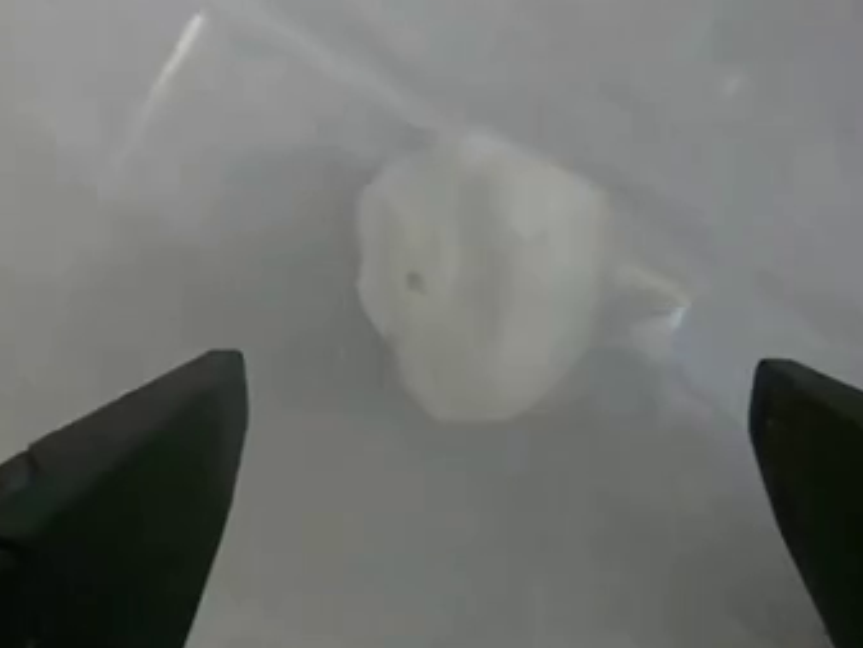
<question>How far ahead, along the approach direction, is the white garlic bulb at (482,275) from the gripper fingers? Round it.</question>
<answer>3 inches.</answer>
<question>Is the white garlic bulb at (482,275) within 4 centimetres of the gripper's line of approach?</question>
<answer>Yes.</answer>
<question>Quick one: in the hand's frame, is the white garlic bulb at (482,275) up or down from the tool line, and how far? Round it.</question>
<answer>Down: 1 inch.</answer>
